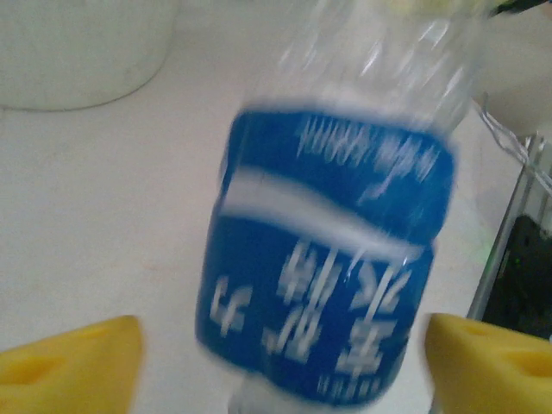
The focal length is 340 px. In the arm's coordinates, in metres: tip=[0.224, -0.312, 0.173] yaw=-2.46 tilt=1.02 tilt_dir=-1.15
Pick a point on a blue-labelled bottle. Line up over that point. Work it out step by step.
Blue-labelled bottle: at (330, 209)
Spot straight below the gripper: (282, 332)
Gap right in the image ≈ -0.003 m
Gap up in the image ≈ 0.020 m
Image right, in the arm's axes = (cos(yaw), sin(yaw)) = (cos(-2.46), sin(-2.46)) = (-0.777, -0.630)
Image up, in the arm's axes = (-sin(yaw), cos(yaw)) = (0.630, -0.777)
Move = gap right · image right + gap up · image up = -0.003 · (-0.777, -0.630) + 0.020 · (0.630, -0.777) = (0.015, -0.014) m
Goal = tip + move = (0.224, -0.312) + (0.015, -0.014) = (0.239, -0.326) m
Length of the move = √(0.015² + (-0.014)²) = 0.021 m
Lined up before moving (within 0.02 m)? 0.021 ≥ 0.02, so no
